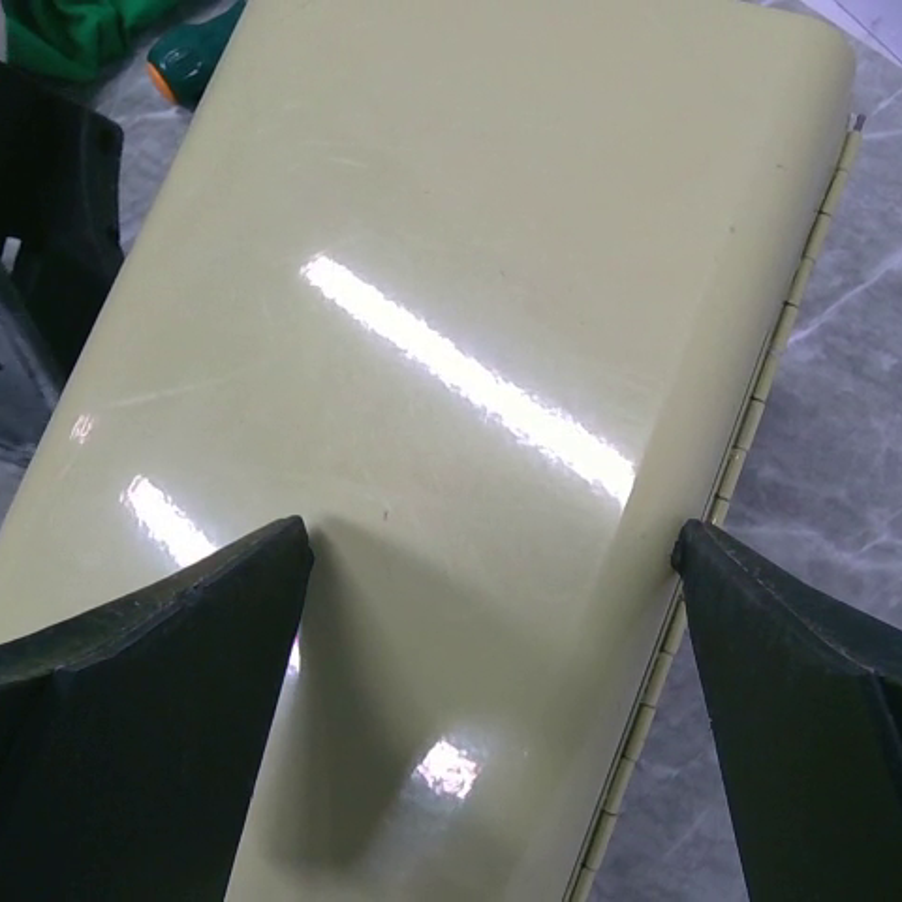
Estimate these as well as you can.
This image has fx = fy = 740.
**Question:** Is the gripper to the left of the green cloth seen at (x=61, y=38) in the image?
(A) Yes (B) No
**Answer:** (B) No

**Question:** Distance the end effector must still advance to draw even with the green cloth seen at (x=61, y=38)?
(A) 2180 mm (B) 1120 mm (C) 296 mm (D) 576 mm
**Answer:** (C) 296 mm

